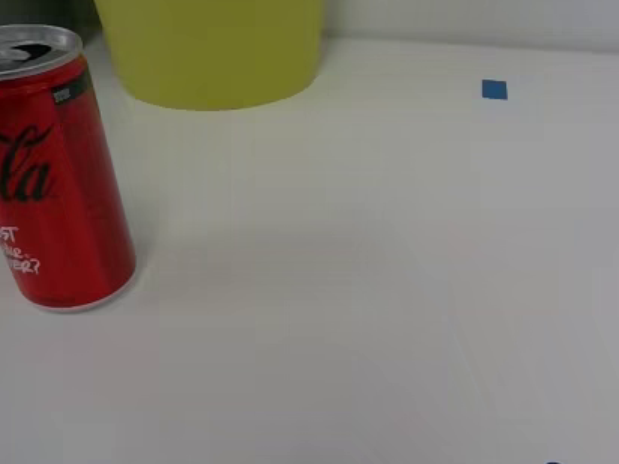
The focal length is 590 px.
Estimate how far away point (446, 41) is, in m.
0.534
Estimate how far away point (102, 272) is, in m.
0.250
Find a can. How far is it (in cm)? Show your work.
Location: (41, 173)
Opposite edges: (5, 26), (75, 308)
Apparent size = √((75 − 5)² + (308 − 26)²) = 291 px
Actual size ≈ 11.1 cm
Distance = focal length × actual size ÷ apparent size = 590 × 11.1 ÷ 291 = 22.5 cm
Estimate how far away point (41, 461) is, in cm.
20.0
